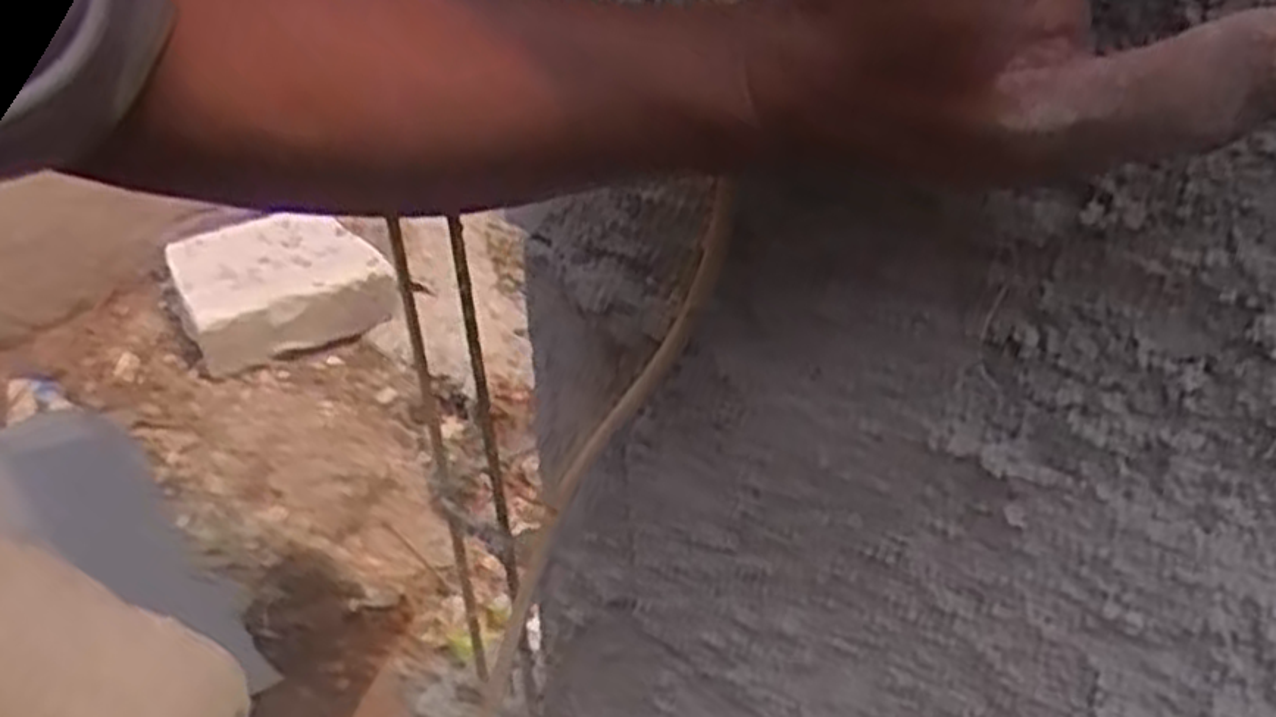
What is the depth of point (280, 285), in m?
1.19
